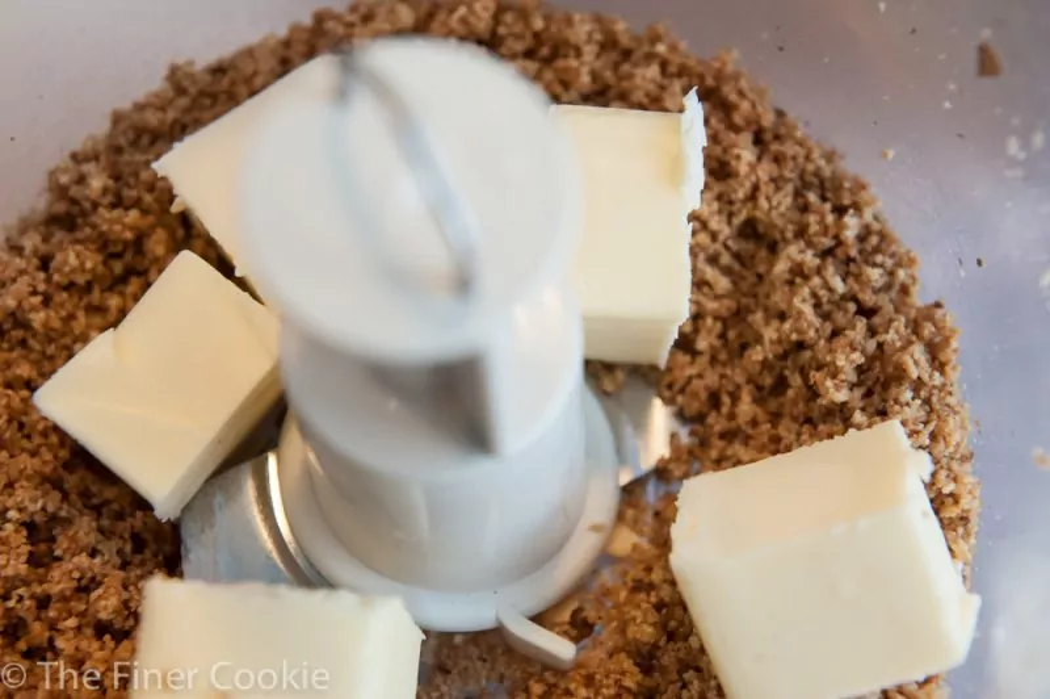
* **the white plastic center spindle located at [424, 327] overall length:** 8.5 cm
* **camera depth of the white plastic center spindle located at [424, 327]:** 25.4 cm
